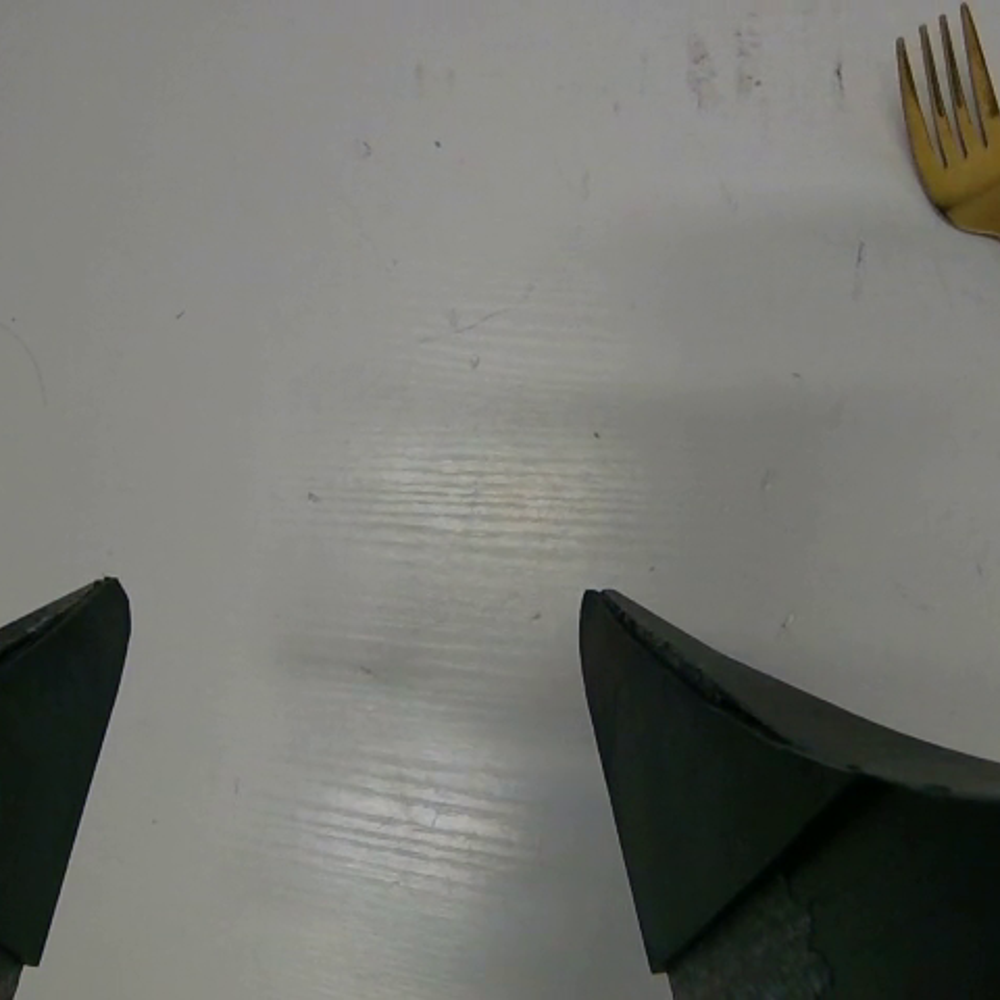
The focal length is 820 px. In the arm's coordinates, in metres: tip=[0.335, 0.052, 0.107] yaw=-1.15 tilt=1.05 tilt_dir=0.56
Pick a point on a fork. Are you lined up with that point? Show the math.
Fork: at (965, 126)
Where the gripper would land if lowered straight down: (441, 615)
Error right in the picture ~ 0.146 m
Error up in the picture ~ 0.132 m
Picture right, in the arm's axes = (cos(yaw), sin(yaw)) = (cos(-1.15), sin(-1.15)) = (0.408, -0.913)
Picture up, in the arm's axes = (-sin(yaw), cos(yaw)) = (0.913, 0.408)
Move = error right * picture right + error up * picture up = 0.146 * (0.408, -0.913) + 0.132 * (0.913, 0.408) = (0.180, -0.079) m
Goal = tip + move = (0.335, 0.052) + (0.180, -0.079) = (0.515, -0.027) m
Length of the move = sqrt(0.180**2 + (-0.079)**2) = 0.197 m
Lined up (within 0.02 m)? 0.197 >= 0.02, so no
